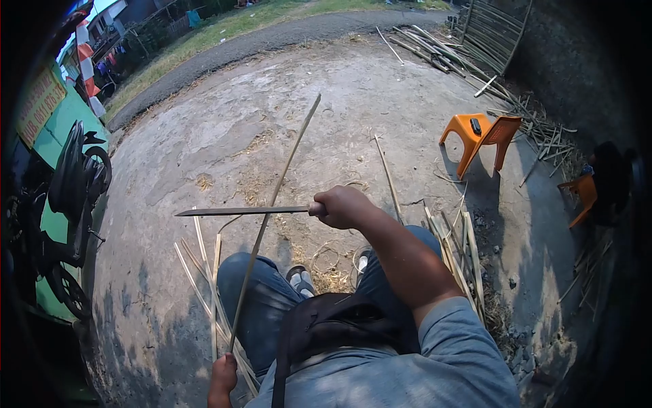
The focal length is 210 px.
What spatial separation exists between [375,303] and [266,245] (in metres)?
0.58

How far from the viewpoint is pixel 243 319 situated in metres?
0.39

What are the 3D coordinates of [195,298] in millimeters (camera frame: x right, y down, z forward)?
(-586, 400, 727)

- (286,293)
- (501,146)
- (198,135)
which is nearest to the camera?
(286,293)

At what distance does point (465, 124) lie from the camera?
82.5 cm

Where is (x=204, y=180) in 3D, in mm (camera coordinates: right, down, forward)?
(-679, -153, 1003)

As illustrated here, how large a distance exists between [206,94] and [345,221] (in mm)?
1868

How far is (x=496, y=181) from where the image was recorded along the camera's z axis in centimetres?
89.3

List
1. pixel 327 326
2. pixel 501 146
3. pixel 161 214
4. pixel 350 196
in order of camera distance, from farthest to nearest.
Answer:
pixel 161 214, pixel 501 146, pixel 350 196, pixel 327 326

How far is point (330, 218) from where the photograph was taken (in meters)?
0.41

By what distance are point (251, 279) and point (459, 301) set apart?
0.41m

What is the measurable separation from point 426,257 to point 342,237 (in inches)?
21.70

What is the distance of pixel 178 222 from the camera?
0.88 meters

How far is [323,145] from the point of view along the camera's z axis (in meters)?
1.07

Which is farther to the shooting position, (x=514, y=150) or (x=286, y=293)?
(x=514, y=150)

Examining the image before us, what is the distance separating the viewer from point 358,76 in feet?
4.44

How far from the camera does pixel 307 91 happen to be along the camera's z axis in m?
1.30

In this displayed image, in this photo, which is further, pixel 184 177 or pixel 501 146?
pixel 184 177

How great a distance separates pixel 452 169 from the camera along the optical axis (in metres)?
0.96

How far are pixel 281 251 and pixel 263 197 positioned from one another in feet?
0.88

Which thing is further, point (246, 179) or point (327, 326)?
point (246, 179)

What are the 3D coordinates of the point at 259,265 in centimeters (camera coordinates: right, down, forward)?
(-16.1, 13.4, 46.1)

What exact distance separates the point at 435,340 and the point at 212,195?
1078 mm
